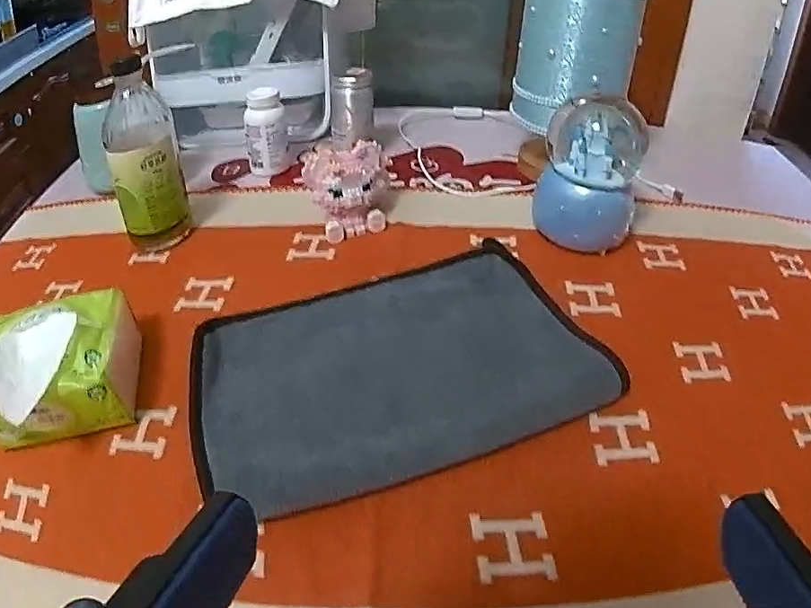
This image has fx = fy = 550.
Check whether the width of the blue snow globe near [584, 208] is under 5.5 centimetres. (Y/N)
N
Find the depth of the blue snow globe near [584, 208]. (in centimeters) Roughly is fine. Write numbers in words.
fifty centimetres
